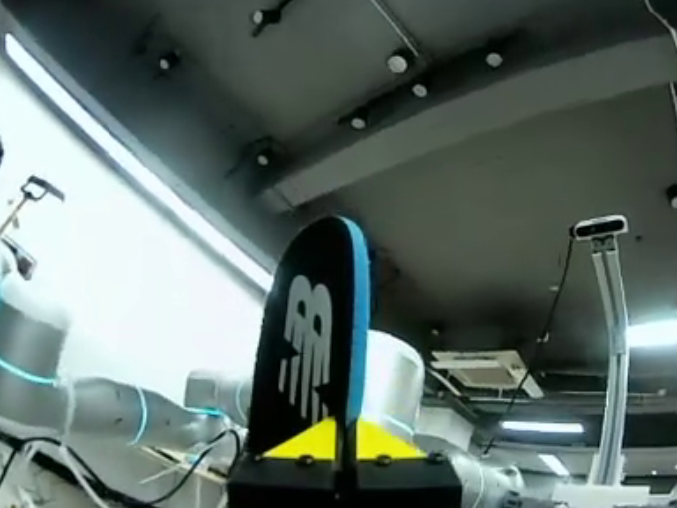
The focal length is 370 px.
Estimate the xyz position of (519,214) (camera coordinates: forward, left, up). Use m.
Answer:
(2.527, -1.337, 0.316)

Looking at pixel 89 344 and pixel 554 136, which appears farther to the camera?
pixel 89 344

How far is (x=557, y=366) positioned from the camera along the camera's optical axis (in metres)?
3.558

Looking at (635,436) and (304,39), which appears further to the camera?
(635,436)

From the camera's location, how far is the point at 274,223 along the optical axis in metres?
3.419

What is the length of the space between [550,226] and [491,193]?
536 mm

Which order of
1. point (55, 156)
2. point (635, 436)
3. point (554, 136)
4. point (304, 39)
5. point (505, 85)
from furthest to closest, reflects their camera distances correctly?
1. point (635, 436)
2. point (55, 156)
3. point (304, 39)
4. point (554, 136)
5. point (505, 85)

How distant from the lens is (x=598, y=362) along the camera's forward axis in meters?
3.184

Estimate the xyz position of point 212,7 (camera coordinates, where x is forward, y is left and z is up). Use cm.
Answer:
(216.7, 91.0, 181.6)

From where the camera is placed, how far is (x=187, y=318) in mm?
2977

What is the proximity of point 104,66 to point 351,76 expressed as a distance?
7.067 ft

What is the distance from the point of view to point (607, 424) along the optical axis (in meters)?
0.491

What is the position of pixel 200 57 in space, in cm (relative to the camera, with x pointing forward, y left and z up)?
(256.7, 111.1, 161.5)

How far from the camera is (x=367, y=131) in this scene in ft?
7.509

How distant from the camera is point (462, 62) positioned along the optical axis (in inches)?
75.66

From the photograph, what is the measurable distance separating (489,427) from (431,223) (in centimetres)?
327.3

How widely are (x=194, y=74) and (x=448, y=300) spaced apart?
10.565 feet

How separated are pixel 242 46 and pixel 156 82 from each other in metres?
0.987

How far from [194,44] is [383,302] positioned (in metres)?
3.280

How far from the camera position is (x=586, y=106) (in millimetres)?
1691

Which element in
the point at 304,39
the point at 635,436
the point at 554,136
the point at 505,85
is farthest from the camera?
the point at 635,436

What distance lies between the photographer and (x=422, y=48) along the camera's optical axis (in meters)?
1.943
